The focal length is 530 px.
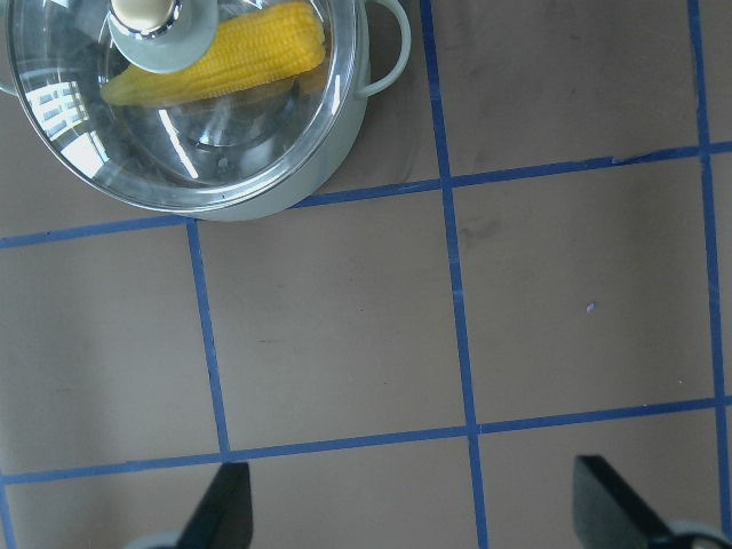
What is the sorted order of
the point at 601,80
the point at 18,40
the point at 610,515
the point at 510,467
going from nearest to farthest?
the point at 610,515
the point at 18,40
the point at 601,80
the point at 510,467

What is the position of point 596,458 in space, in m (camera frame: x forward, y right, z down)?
(0.132, 0.056, 0.047)

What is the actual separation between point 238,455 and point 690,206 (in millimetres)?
491

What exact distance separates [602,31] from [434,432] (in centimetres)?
40.2

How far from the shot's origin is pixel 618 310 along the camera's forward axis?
19.54 inches

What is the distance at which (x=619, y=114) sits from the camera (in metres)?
0.478

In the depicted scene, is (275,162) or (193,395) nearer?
(275,162)

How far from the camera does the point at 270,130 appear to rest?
39.8cm

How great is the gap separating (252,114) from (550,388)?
0.365 meters

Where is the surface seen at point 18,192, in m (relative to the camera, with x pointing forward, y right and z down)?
(0.504, -0.339, -0.075)

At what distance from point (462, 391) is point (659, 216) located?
0.244m

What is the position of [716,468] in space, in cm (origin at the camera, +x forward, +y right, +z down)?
(50.9, 33.4, 19.2)

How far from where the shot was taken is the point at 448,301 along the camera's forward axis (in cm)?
50.1

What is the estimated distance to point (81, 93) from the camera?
0.386 meters

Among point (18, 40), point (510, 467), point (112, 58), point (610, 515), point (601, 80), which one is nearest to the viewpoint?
point (610, 515)

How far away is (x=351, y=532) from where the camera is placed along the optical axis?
1.735 ft

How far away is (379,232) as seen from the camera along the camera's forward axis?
49.7 cm

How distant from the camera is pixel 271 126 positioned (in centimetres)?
39.9

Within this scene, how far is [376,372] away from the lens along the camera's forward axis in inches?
20.12

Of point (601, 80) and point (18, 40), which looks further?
point (601, 80)

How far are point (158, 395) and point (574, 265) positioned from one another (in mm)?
421

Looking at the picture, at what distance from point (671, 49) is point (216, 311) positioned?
1.582 feet

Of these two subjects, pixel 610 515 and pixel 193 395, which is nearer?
pixel 610 515
